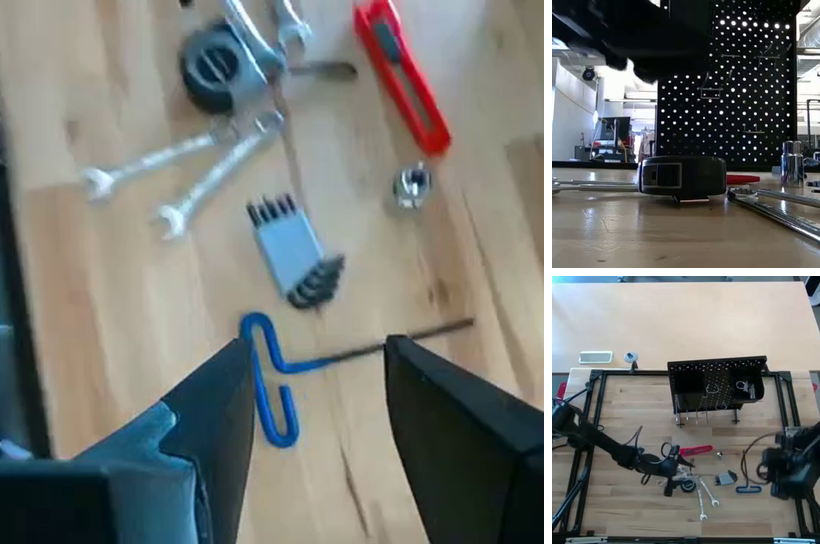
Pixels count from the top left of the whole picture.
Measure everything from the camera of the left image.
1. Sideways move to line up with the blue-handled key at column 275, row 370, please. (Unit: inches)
left 0.5 in
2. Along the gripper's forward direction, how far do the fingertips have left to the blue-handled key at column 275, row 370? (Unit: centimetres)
23.6 cm
